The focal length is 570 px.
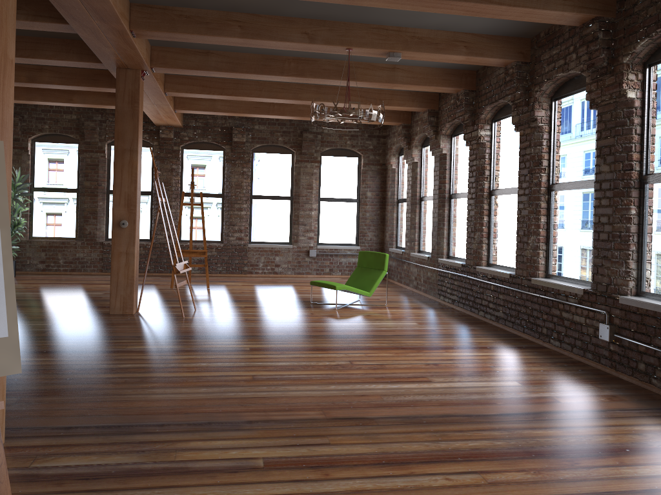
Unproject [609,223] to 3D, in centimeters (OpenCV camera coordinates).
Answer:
(248, 2, 510)

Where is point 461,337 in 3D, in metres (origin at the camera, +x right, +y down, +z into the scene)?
(1.46, 1.30, 6.37)

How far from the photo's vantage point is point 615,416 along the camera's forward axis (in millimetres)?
3861

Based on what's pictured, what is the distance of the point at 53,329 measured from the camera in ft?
20.3

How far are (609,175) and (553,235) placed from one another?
1.30 m

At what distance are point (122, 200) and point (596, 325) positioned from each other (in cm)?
551

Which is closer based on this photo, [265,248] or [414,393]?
[414,393]

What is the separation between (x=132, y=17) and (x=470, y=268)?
5319 millimetres

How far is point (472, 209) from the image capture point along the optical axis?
801 centimetres

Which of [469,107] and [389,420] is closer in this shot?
[389,420]

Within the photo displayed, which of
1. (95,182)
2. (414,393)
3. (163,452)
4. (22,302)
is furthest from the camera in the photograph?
(95,182)

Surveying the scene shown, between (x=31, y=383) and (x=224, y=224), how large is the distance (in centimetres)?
803

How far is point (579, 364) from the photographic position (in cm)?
528

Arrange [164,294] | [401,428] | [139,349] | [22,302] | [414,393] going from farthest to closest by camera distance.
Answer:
[164,294] > [22,302] > [139,349] > [414,393] > [401,428]

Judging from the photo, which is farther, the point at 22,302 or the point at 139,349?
the point at 22,302

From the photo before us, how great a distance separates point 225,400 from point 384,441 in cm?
123

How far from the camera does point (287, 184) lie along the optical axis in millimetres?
12509

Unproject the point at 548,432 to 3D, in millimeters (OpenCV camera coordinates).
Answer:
(1342, 1306, 3523)

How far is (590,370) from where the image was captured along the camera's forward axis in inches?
199

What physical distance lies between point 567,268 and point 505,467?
348 cm

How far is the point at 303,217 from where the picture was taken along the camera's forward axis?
12400 millimetres

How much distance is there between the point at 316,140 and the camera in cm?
1239

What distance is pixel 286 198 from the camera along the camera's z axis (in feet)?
40.9
